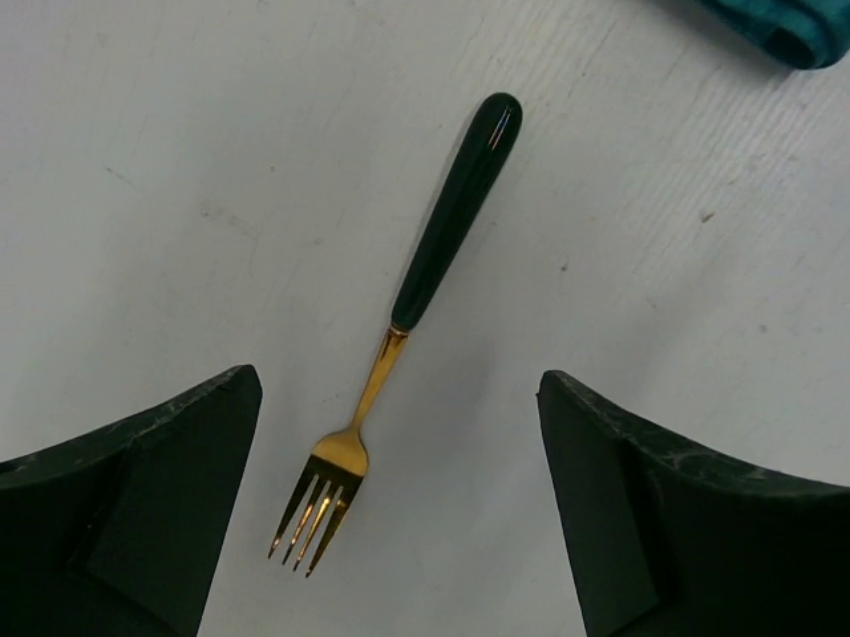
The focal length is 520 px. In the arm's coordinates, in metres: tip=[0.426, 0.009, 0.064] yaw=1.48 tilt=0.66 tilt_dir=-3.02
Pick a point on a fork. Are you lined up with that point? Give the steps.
Fork: pixel (335, 471)
Where the gripper would land if it went straight down: (422, 338)
Offset right in the image ≈ -0.036 m
Offset up in the image ≈ -0.057 m
Image right, in the arm's axes = (cos(yaw), sin(yaw)) = (cos(1.48), sin(1.48)) = (0.091, 0.996)
Image up, in the arm's axes = (-sin(yaw), cos(yaw)) = (-0.996, 0.091)
Move = offset right · image right + offset up · image up = -0.036 · (0.091, 0.996) + (-0.057) · (-0.996, 0.091) = (0.053, -0.041) m
Goal = tip + move = (0.426, 0.009) + (0.053, -0.041) = (0.479, -0.032) m
Length of the move = √(0.053² + (-0.041)²) = 0.067 m
Lined up (within 0.02 m)? 0.067 ≥ 0.02, so no
